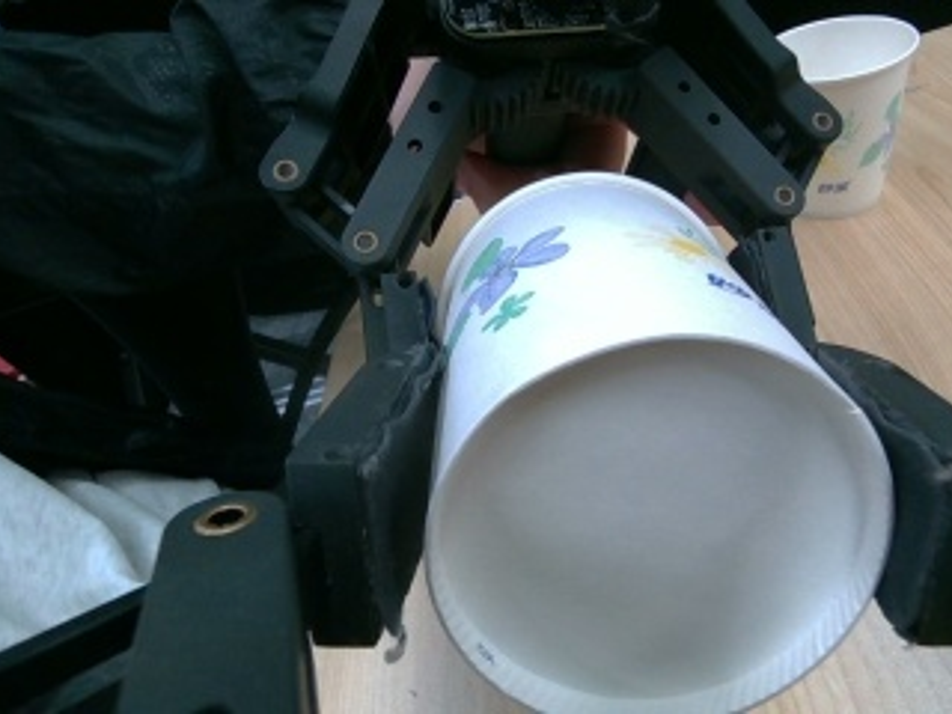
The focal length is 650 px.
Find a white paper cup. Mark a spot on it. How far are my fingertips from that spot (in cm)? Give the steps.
Where the fingertips would meet: pixel (621, 394), depth ≈ 11.2 cm
White paper cup: pixel (661, 513), depth ≈ 7.3 cm
Ahead = object depth − fingertip depth = 7.3 − 11.2 = -3.9 cm
Right of the fingertips ≈ 0.2 cm
Down from the fingertips ≈ 1.1 cm
Straight-line distance = √(ahead² + right² + down²) = √((-3.9)² + 0.2² + 1.1²) = 4.1 cm
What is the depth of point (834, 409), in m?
0.069
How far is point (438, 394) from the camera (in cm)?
8.9
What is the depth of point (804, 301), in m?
0.139
